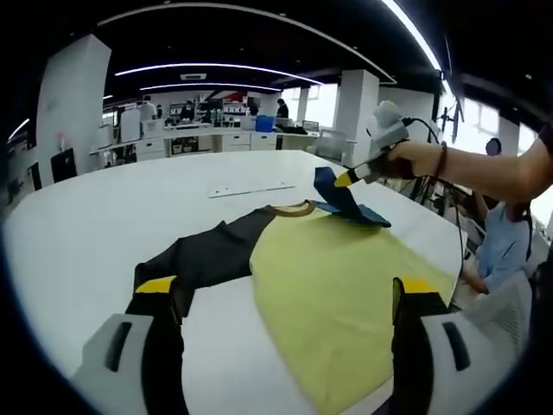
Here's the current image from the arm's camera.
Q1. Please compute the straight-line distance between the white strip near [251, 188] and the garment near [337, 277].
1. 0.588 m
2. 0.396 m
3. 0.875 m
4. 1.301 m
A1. 2

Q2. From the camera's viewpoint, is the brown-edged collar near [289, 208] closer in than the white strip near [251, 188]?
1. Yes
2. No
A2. 1

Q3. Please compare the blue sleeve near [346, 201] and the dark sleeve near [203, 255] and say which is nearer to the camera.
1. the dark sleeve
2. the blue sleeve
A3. 1

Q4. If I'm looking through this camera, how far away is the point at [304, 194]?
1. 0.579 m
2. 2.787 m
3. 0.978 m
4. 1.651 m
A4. 1

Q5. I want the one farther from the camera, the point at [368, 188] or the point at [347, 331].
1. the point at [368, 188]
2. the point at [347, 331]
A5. 1

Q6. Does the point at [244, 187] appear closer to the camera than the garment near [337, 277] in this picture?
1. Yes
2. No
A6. 2

